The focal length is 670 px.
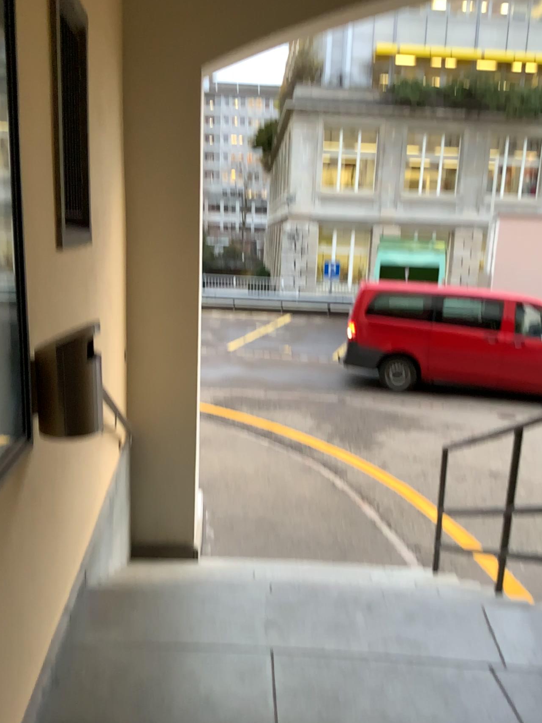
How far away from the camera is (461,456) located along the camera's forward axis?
3.99 meters

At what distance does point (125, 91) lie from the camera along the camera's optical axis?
4.11m

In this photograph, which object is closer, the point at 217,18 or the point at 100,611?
the point at 100,611

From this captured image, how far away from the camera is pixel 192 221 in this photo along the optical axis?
425 cm

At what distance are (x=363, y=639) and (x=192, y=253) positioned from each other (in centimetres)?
267

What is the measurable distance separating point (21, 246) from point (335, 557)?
11.4 feet

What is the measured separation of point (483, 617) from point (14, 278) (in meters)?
2.11

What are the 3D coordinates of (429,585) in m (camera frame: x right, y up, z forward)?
(0.65, -0.92, 2.72)

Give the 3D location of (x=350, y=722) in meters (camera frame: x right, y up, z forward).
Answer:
(0.24, -1.07, 1.98)

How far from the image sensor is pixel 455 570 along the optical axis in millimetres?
3539

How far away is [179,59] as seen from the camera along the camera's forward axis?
13.3 ft

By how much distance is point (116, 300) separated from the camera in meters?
3.58

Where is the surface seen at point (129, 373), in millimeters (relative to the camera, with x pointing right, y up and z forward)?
(-942, -80, 4453)

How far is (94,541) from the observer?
112 inches

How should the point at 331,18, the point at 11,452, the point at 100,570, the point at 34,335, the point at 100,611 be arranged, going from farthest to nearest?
the point at 331,18 > the point at 100,570 > the point at 100,611 > the point at 34,335 > the point at 11,452

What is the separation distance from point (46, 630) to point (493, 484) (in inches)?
97.1

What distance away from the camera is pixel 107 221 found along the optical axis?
3.26 metres

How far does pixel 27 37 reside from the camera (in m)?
1.84

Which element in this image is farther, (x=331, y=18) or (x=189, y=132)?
(x=189, y=132)

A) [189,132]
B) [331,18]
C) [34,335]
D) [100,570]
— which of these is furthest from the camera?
[189,132]

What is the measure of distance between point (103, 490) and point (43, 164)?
59.6 inches

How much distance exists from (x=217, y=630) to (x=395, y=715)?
0.69 m

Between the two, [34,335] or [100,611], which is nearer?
[34,335]
